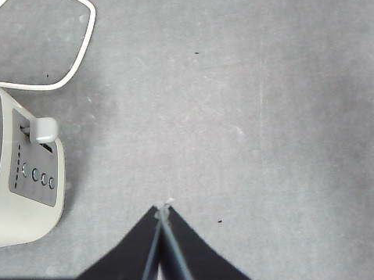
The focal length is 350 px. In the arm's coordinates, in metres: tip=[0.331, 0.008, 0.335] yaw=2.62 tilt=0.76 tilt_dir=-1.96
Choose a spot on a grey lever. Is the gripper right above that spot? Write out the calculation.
Grey lever: pixel (41, 128)
Spot straight below the gripper: (196, 263)
Error right in the picture ≈ -0.148 m
Error up in the picture ≈ 0.119 m
Picture right, in the arm's axes = (cos(yaw), sin(yaw)) = (cos(2.62), sin(2.62)) = (-0.867, 0.498)
Picture up, in the arm's axes = (-sin(yaw), cos(yaw)) = (-0.498, -0.867)
Move = error right × picture right + error up × picture up = -0.148 × (-0.867, 0.498) + 0.119 × (-0.498, -0.867) = (0.069, -0.177) m
Goal = tip + move = (0.331, 0.008) + (0.069, -0.177) = (0.400, -0.169) m
Length of the move = √(0.069² + (-0.177)²) = 0.190 m
Lined up (within 0.02 m)? 0.190 ≥ 0.02, so no
